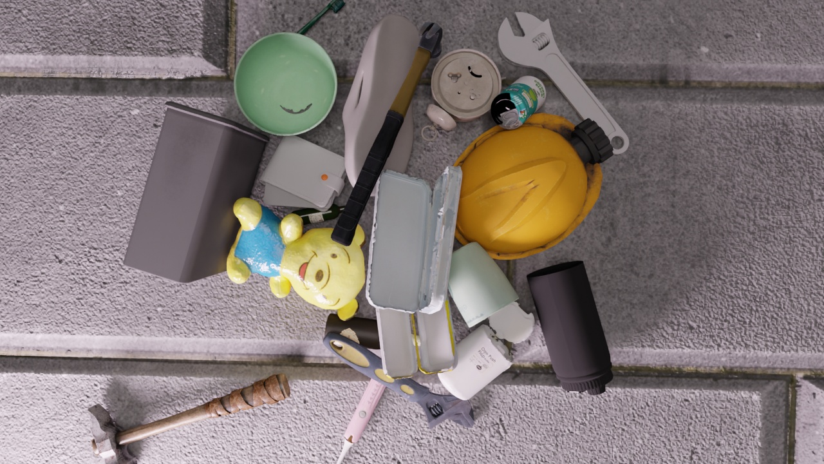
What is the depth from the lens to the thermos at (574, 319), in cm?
88.3
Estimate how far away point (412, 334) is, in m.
0.853
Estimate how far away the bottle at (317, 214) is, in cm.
91.9
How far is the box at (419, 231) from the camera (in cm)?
83.2
